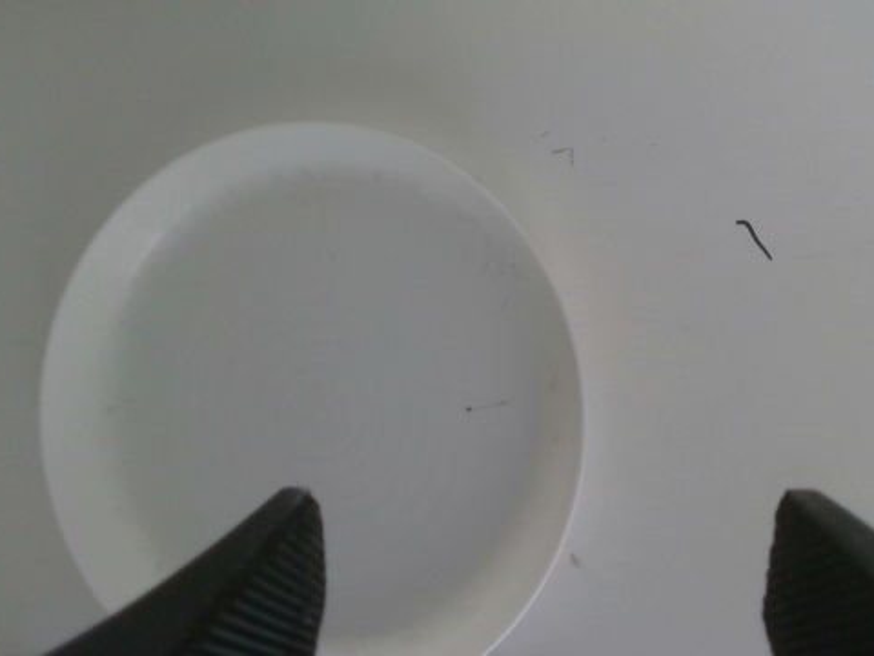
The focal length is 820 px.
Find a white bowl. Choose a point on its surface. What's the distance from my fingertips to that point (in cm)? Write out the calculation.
Where the fingertips would meet: pixel (546, 546), depth: about 11.9 cm
White bowl: pixel (312, 343), depth: about 28.6 cm
Forward = object depth - fingertip depth = 28.6 - 11.9 = 16.7 cm
Right of the fingertips: about -7.2 cm
Down from the fingertips: about -2.6 cm
Straight-line distance = sqrt(forward^2 + right^2 + down^2) = sqrt(16.7^2 + (-7.2)^2 + (-2.6)^2) = 18.4 cm
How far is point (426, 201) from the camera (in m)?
0.272
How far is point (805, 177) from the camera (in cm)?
25.1
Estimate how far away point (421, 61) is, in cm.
27.6
